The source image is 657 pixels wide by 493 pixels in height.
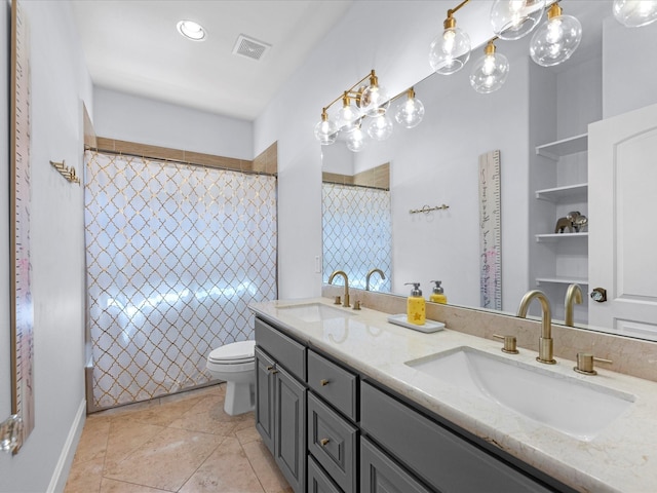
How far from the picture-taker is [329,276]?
2.09 m

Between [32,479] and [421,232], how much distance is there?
1.77 meters

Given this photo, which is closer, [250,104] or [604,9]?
[604,9]

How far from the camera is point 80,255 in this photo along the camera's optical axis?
2047mm

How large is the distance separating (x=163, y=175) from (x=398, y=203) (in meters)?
1.90

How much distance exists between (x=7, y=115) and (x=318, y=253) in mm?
1624

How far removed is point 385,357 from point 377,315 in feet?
2.08

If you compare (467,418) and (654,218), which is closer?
(467,418)

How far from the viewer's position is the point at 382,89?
1.65m

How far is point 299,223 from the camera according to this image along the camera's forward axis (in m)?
2.48

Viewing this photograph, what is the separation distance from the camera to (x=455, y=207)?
128 centimetres

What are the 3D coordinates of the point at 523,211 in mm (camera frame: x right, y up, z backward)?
(672, 122, -1061)

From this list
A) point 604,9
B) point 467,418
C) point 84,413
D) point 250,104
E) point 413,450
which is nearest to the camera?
point 467,418

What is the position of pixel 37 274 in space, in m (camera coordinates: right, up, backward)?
(-1.13, -0.11, -1.19)

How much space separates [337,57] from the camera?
2014 mm

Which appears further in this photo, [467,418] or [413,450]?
[413,450]

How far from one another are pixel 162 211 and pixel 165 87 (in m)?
1.16

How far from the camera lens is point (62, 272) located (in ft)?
5.08

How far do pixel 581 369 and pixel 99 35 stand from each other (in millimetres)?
3077

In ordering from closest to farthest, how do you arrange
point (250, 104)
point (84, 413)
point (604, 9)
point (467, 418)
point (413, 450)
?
point (467, 418), point (413, 450), point (604, 9), point (84, 413), point (250, 104)

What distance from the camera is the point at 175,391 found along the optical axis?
247 cm

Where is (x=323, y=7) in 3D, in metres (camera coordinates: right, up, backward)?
(-0.03, 1.46, -1.87)

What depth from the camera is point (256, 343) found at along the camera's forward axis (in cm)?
180
